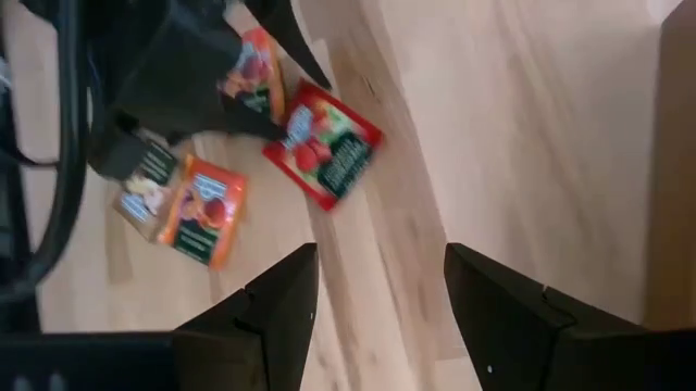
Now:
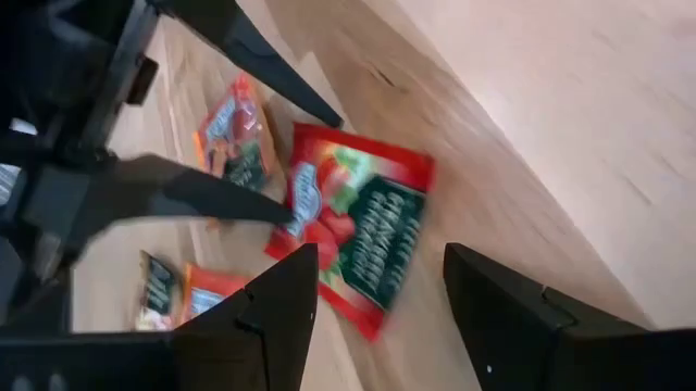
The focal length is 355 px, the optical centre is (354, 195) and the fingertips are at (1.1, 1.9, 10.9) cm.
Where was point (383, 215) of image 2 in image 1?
[349, 152]
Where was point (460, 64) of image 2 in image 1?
[414, 102]
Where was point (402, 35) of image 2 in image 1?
[387, 65]
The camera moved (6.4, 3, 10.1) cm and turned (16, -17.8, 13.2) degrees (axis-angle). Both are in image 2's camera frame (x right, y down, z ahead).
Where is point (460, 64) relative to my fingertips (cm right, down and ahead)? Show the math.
Same point in image 1: (414, 102)
Lens distortion: small
Without the rotation = (414, 102) rotated by (-16, 17.8, -13.2) degrees = (519, 174)
Disparity in y = 174 − 64 = 110 px
Pixels from centre = 174 − 195 = -21 px
Depth = (focal length × move down − pixels from centre × move ahead) / disparity = (355 × 3 − (-21) × 10.1) / 110 = (1065 − (-212.1)) / 110 = 1277.1 / 110 = 11.6 cm
Right of the camera = (x − centre x) × depth / focal length = (460 − 354) × 11.6 / 355 = 3.5 cm
Down from the camera = (y − centre y) × depth / focal length = (64 − 195) × 11.6 / 355 = -4.3 cm
From the fingertips = (right, down, depth) − fingertips = (3.5, -4.3, 11.6) − (1.1, 1.9, 10.9) = (2.4, -6.2, 0.7) cm
Between the fingers? no
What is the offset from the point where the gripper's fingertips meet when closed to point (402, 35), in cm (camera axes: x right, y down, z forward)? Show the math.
Same point in image 1: (387, 65)
Lens distortion: small
Without the rotation = (387, 65) rotated by (-16, 17.8, -13.2) degrees = (479, 148)
Disparity in y = 148 − 35 = 113 px
Pixels from centre = 148 − 195 = -47 px
Depth = (focal length × move down − pixels from centre × move ahead) / disparity = (355 × 3 − (-47) × 10.1) / 113 = (1065 − (-474.7)) / 113 = 1539.7 / 113 = 13.6 cm
Right of the camera = (x − centre x) × depth / focal length = (402 − 354) × 13.6 / 355 = 1.8 cm
Down from the camera = (y − centre y) × depth / focal length = (35 − 195) × 13.6 / 355 = -6.1 cm
From the fingertips = (right, down, depth) − fingertips = (1.8, -6.1, 13.6) − (1.1, 1.9, 10.9) = (0.7, -8.0, 2.7) cm
Between the fingers? no
